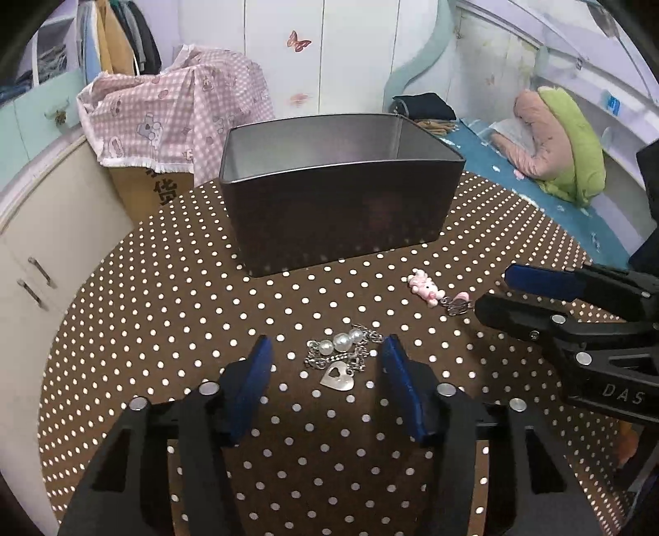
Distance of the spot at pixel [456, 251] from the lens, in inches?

The camera is 6.9 inches from the spot at pixel [456, 251].

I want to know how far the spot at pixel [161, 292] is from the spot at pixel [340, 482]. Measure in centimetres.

Approximately 15.7 centimetres.

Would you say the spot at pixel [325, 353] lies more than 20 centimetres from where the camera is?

no

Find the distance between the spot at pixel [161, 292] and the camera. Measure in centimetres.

Somewhere near 14.7 centimetres.

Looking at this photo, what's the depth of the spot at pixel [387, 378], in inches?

It's about 4.6 inches away.

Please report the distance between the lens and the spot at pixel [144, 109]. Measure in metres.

Depth: 0.463 metres.

